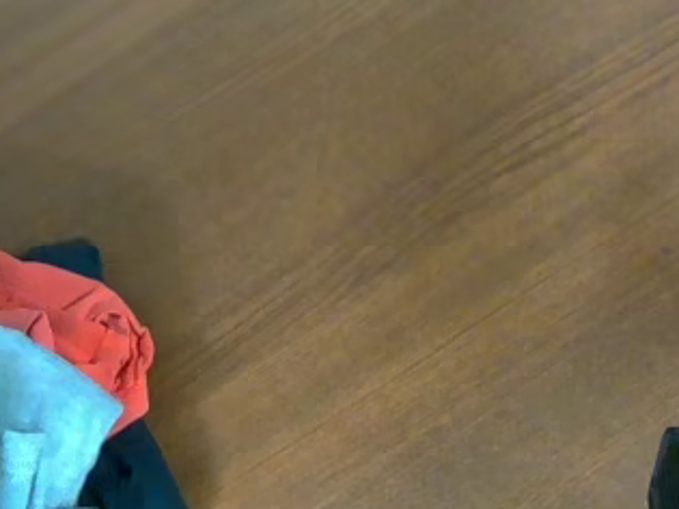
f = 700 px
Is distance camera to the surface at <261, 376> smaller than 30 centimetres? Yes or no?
no

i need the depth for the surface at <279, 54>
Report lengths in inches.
20.5 inches

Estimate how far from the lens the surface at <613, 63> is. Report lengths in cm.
47.4 centimetres

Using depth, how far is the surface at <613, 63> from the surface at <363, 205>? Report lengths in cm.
19.6 centimetres

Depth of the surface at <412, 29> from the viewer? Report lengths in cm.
50.8 centimetres

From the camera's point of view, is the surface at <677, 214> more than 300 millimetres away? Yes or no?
yes

